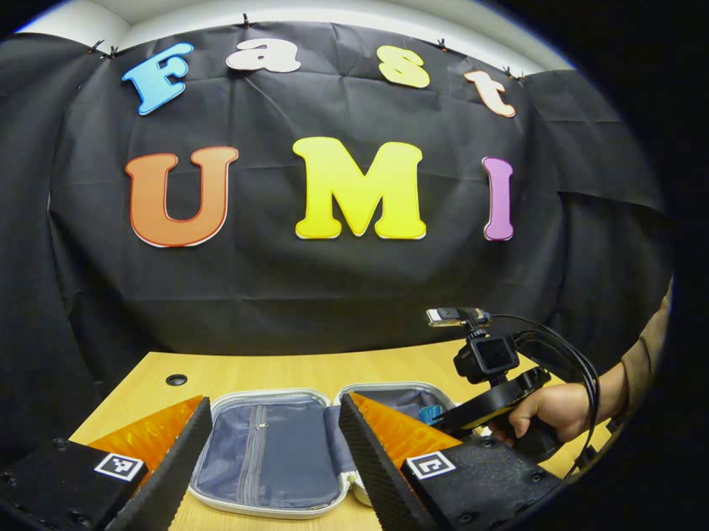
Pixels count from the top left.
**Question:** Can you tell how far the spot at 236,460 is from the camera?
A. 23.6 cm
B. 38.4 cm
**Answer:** A

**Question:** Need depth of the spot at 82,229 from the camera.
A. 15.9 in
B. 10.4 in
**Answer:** A

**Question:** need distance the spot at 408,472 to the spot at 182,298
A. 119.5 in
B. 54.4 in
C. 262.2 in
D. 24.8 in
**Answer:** D

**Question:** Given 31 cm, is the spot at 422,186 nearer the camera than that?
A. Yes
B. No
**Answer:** B

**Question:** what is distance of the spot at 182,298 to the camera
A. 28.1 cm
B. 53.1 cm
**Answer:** B

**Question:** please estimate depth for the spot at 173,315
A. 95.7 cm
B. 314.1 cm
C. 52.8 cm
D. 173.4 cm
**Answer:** C

